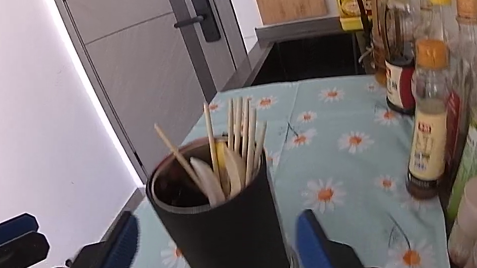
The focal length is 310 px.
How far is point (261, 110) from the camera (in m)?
0.670
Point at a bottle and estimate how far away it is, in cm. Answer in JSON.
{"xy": [432, 91], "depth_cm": 26.4}
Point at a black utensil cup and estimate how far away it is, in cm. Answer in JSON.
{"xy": [239, 257], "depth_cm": 24.8}
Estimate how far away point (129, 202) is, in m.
1.971
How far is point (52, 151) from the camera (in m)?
1.466
